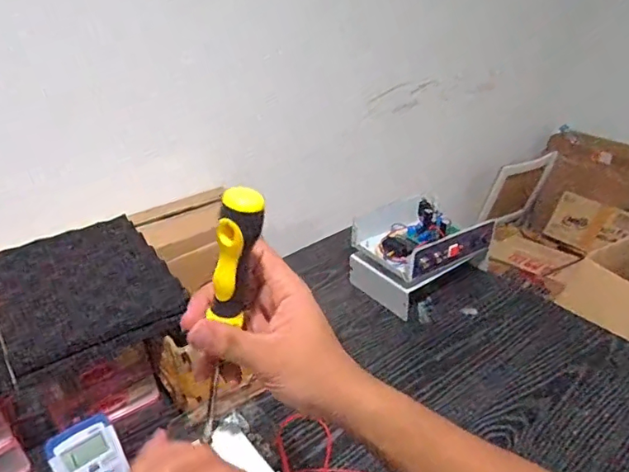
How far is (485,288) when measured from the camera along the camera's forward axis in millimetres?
842

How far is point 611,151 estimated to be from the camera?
180.2 cm

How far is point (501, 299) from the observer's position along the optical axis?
0.81m

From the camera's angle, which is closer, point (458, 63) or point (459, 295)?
point (459, 295)

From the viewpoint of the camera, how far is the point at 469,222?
2261 mm

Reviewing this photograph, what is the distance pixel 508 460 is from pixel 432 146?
6.259ft

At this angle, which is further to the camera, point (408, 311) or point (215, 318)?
point (408, 311)

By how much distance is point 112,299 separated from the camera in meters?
0.64

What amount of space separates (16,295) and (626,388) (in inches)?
30.85

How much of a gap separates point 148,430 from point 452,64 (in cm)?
182.1

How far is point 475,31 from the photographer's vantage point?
6.033ft

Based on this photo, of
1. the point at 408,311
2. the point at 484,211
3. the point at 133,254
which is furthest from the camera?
the point at 484,211

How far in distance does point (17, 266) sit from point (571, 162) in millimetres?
1841

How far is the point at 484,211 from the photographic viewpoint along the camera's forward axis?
2009 millimetres

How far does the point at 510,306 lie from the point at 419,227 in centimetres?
20.0

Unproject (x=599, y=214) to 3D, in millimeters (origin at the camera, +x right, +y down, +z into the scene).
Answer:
(921, -68, 1629)

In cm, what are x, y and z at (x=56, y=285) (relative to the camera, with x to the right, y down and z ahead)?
(-32.7, 6.3, 63.0)

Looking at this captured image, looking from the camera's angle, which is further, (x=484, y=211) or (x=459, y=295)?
(x=484, y=211)

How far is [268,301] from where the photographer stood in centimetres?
36.1

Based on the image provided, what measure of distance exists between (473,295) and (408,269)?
14.6 cm

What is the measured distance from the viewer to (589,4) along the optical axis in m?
1.31

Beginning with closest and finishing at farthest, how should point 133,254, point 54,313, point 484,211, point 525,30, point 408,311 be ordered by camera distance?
point 54,313
point 133,254
point 408,311
point 525,30
point 484,211

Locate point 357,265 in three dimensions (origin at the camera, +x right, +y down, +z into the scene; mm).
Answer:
(74, 51, 862)
